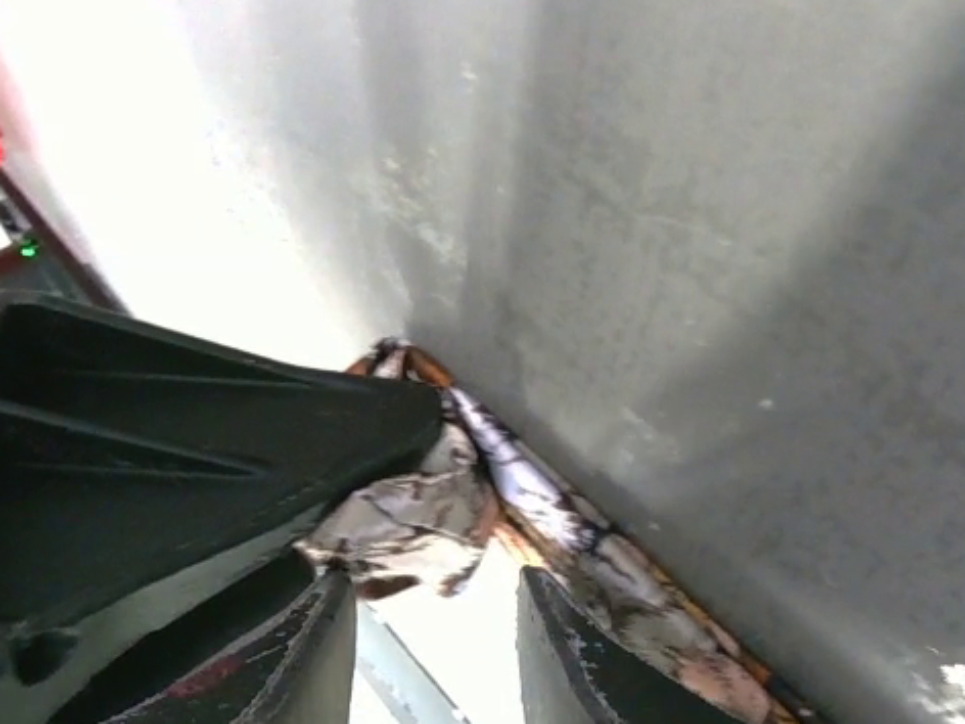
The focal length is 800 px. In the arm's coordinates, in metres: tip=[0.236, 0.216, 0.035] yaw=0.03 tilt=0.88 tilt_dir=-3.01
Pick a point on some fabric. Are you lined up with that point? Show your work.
Fabric: pixel (422, 528)
Spot straight below the gripper: (442, 578)
Error right in the image ≈ -0.001 m
Error up in the image ≈ 0.018 m
Image right, in the arm's axes = (cos(yaw), sin(yaw)) = (cos(0.03), sin(0.03)) = (1.000, 0.030)
Image up, in the arm's axes = (-sin(yaw), cos(yaw)) = (-0.030, 1.000)
Move = error right × image right + error up × image up = -0.001 × (1.000, 0.030) + 0.018 × (-0.030, 1.000) = (-0.002, 0.018) m
Goal = tip + move = (0.236, 0.216) + (-0.002, 0.018) = (0.234, 0.234) m
Length of the move = √((-0.002)² + 0.018²) = 0.018 m
Lined up (within 0.02 m)? 0.018 < 0.02, so yes
